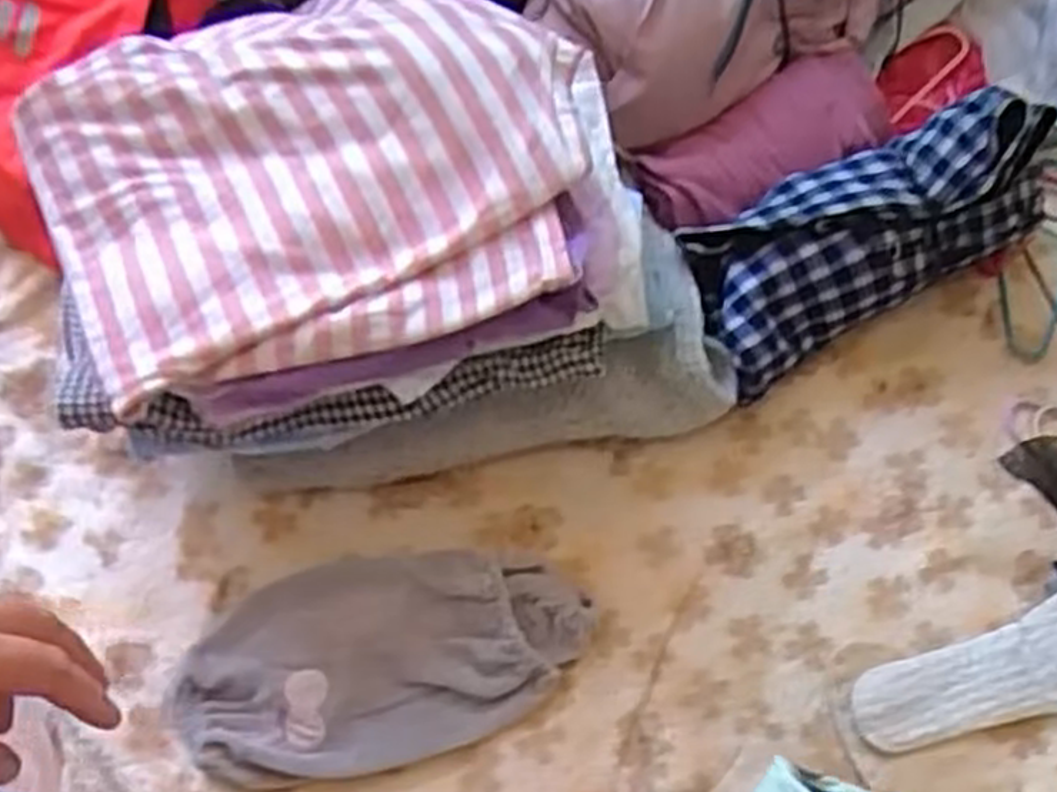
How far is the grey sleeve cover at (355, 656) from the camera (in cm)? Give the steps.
Edge pixels: (169, 709), (594, 615)
Physical size: about 28.8 cm
Apparent size = sqrt((594 - 169)^2 + (709 - 615)^2) = 435 px
Focal length: about 1050 px
Distance from the camera = focal length * physical size / apparent size = 1050 * 28.8 / 435 = 69.5 cm
